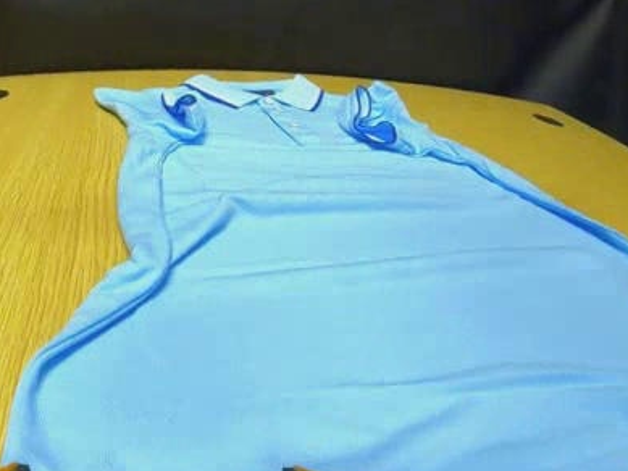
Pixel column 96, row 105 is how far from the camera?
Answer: 48.5cm.
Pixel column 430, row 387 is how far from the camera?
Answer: 20.3cm.
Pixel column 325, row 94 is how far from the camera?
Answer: 61.4cm.
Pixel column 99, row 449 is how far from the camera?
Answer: 14.6cm.
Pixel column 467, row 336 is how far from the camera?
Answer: 23.8cm.
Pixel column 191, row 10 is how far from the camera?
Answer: 62.9cm.
